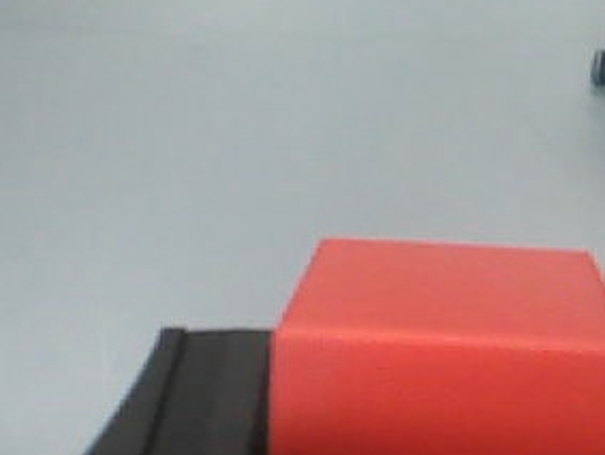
### Distance from camera to the surface at x=360, y=18: does it exceed 100 centimeters? (yes/no)
Yes.

### Distance of the surface at x=370, y=95 from the lens?
148 centimeters.

### Let me know the depth of the surface at x=563, y=186.
133 centimeters.

### how far away is the surface at x=304, y=327 from the camera in this shot
10 centimeters.

